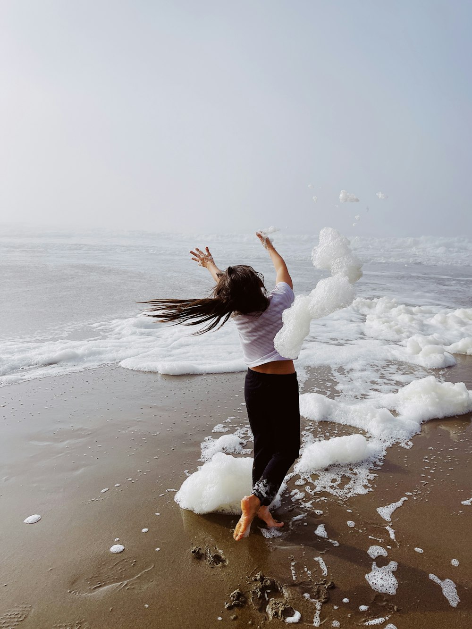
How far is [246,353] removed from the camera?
2.62 meters

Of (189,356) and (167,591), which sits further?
(189,356)

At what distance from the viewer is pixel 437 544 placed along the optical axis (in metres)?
2.37

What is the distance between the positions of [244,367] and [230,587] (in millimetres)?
3366

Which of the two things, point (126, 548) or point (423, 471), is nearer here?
point (126, 548)

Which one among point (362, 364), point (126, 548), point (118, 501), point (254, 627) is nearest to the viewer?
point (254, 627)

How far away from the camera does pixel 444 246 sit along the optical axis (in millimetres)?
32031

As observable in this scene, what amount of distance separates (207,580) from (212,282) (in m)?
12.3

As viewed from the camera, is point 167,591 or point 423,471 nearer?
point 167,591

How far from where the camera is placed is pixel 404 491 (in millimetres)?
2852

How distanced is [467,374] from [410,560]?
140 inches

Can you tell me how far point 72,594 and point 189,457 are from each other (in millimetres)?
1350

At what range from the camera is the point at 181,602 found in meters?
1.99

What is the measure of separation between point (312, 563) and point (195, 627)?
666 mm

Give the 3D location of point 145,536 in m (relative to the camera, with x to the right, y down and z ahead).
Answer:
(-0.50, 1.22, 2.43)

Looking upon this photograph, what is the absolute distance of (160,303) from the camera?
8.70 ft

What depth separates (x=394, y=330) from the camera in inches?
283

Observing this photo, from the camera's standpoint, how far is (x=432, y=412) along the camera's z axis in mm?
3965

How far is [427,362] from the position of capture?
5.55 m

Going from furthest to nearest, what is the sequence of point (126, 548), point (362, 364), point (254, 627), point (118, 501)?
point (362, 364), point (118, 501), point (126, 548), point (254, 627)

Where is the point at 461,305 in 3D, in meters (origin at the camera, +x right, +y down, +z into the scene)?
(5.55, -0.23, 10.84)

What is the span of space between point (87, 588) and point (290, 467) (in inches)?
60.8

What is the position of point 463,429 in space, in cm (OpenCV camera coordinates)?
(193, 97, 374)
